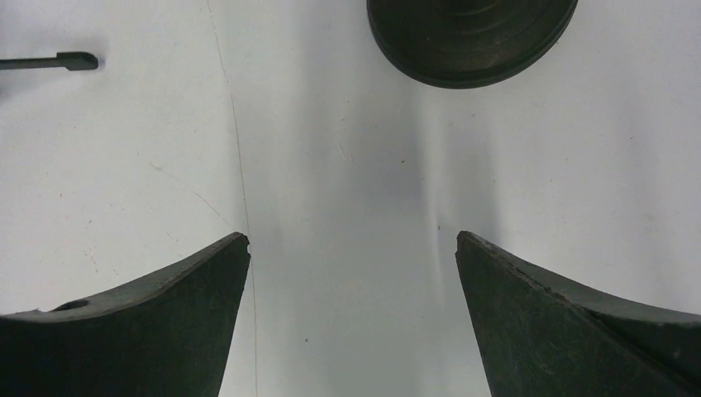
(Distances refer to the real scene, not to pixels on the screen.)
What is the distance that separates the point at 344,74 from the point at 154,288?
0.163m

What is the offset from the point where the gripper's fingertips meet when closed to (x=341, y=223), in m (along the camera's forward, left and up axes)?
(0.055, 0.006, 0.004)

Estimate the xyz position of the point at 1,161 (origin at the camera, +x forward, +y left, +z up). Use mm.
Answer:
(287, 286, 31)

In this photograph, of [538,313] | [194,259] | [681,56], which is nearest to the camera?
[538,313]

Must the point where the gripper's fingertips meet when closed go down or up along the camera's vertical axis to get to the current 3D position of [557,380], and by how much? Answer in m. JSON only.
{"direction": "down", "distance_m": 0.023}

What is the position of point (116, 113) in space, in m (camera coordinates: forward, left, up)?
(0.257, 0.173, 0.063)

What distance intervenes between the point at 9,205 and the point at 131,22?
17.5 centimetres

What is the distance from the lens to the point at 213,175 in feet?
0.757

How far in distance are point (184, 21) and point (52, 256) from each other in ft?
0.656

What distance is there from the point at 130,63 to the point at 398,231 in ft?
0.756

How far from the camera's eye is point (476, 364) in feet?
0.588

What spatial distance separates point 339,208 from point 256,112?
0.273ft

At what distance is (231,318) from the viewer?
0.130m

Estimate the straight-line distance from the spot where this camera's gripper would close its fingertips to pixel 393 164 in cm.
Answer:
6.6

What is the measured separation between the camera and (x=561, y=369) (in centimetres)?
7.6

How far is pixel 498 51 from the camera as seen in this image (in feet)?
0.583

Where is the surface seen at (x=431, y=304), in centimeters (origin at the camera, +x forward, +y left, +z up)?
(18.8, -4.1, -5.5)

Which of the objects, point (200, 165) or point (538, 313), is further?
point (200, 165)

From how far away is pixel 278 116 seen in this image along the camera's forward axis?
0.726ft

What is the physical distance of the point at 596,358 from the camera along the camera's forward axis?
65 mm

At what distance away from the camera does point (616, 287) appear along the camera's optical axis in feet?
0.543

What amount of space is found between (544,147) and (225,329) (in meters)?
0.167

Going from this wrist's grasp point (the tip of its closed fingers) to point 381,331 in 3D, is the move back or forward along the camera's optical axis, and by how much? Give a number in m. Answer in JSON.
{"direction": "forward", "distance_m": 0.044}

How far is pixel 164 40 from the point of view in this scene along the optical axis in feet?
0.824

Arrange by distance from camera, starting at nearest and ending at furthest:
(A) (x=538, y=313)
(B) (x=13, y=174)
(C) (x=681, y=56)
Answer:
1. (A) (x=538, y=313)
2. (C) (x=681, y=56)
3. (B) (x=13, y=174)

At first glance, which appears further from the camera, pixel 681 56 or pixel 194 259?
pixel 681 56

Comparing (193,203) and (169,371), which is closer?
(169,371)
